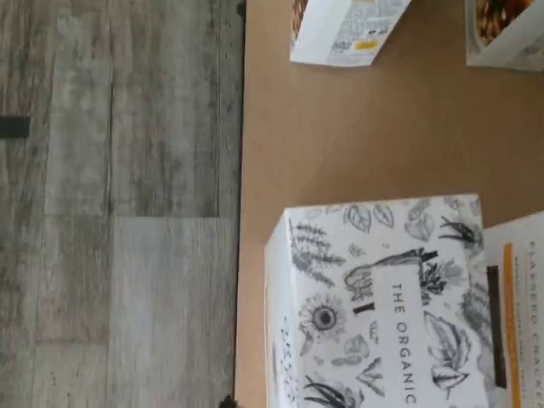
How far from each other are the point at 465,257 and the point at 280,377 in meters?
0.088

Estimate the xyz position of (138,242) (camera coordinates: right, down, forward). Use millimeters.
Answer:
(-111, 23, 408)

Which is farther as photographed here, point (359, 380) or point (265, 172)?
point (265, 172)

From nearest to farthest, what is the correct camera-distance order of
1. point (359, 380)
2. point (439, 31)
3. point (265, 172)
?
point (359, 380), point (265, 172), point (439, 31)

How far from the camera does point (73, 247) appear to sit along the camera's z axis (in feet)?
1.319

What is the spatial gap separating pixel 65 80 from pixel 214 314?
0.742ft

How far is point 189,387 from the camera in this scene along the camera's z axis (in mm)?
396

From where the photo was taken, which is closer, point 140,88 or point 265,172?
point 265,172

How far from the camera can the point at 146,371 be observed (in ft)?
1.293

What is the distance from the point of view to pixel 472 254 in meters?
0.162

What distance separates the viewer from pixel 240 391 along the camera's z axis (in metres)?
0.331

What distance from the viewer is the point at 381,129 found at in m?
0.362

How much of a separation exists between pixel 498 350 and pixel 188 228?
241mm

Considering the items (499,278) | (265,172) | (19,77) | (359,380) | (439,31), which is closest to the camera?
(359,380)

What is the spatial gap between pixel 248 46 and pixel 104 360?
257 millimetres

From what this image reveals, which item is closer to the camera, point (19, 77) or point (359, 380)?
point (359, 380)

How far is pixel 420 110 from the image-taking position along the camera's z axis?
0.367 m

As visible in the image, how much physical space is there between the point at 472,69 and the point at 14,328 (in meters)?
0.390

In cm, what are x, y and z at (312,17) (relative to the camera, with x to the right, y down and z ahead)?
(1.9, -11.4, 29.9)

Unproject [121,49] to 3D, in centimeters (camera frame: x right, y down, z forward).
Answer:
(-13.2, -13.6, 43.0)

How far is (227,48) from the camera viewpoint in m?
0.439

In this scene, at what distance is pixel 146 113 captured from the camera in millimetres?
424

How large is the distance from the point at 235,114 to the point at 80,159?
0.429 feet
